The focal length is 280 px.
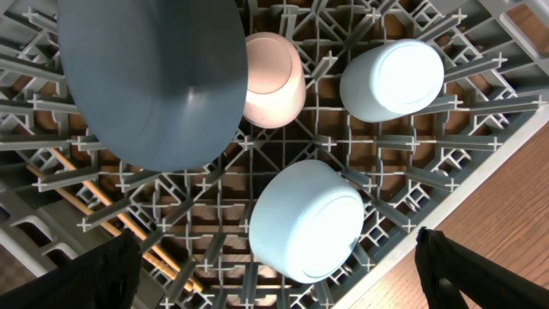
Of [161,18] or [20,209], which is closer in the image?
[161,18]

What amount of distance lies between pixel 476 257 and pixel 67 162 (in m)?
0.38

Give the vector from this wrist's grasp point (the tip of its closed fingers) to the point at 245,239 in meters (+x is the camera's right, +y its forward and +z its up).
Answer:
(-0.033, 0.259, -0.074)

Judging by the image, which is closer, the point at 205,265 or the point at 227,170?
the point at 205,265

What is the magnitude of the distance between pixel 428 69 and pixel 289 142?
0.16 metres

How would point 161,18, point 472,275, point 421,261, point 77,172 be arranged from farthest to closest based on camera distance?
point 77,172, point 161,18, point 421,261, point 472,275

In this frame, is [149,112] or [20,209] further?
[20,209]

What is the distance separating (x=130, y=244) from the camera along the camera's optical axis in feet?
0.30

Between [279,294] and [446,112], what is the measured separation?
297 mm

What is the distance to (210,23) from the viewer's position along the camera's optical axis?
0.612ft

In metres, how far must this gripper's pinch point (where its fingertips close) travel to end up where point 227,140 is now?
0.14

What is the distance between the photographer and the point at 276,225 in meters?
0.23

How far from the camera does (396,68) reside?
21.3 centimetres

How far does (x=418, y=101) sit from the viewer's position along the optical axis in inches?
8.52

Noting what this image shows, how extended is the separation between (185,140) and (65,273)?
15.6cm

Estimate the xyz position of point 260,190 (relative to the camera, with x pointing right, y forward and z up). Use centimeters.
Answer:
(-1.4, 34.2, -4.6)

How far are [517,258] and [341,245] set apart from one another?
27.6cm

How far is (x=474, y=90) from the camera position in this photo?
32.2 centimetres

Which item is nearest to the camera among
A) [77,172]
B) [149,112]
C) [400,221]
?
[149,112]

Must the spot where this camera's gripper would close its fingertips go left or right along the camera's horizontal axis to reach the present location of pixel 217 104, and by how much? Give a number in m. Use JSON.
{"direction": "left", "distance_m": 0.039}

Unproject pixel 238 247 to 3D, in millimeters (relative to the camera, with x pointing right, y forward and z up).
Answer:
(-43, 355, -120)

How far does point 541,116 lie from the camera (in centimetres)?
31.2

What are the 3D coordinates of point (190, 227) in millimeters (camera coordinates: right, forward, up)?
(-101, 341, -90)

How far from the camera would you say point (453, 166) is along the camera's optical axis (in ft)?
1.10

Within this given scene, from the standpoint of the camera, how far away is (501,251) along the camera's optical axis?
35.8 centimetres

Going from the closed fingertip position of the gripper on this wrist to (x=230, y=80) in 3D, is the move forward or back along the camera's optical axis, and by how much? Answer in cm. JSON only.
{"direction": "forward", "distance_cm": 10.3}
